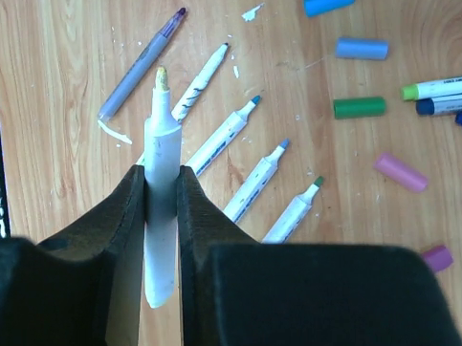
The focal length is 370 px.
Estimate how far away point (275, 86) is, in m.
0.263
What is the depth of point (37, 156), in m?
0.318
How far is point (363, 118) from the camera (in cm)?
24.8
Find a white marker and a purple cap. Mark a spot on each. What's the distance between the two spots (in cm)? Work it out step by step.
White marker: pixel (265, 168), depth: about 25.7 cm
Purple cap: pixel (386, 163), depth: about 23.6 cm
Difference in the image plane: about 7.3 cm
Depth difference = 25.7 - 23.6 = 2.1 cm
Straight-line distance = sqrt(difference in the image plane^2 + depth difference^2) = sqrt(7.3^2 + 2.1^2) = 7.6 cm
